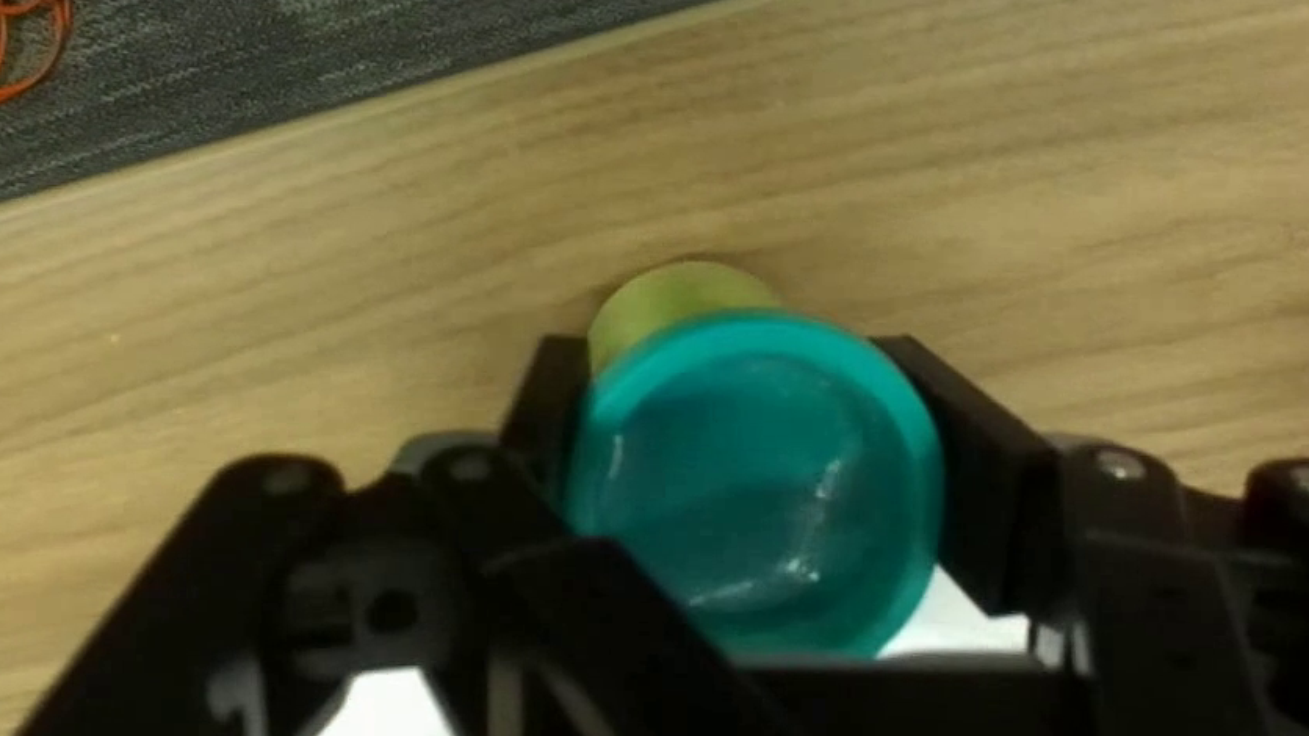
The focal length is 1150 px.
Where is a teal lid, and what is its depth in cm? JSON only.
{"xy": [758, 456], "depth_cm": 15.9}
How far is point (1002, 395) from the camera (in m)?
0.208
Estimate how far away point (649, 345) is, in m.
0.156
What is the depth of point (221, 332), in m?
0.206
